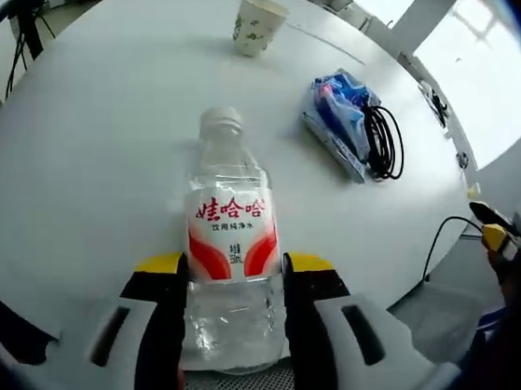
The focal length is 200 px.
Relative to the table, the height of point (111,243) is 0.0 centimeters.
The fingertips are 2.0 centimeters off the table.
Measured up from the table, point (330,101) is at 3.4 centimeters.
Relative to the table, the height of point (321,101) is 2.5 centimeters.
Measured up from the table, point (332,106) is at 3.2 centimeters.
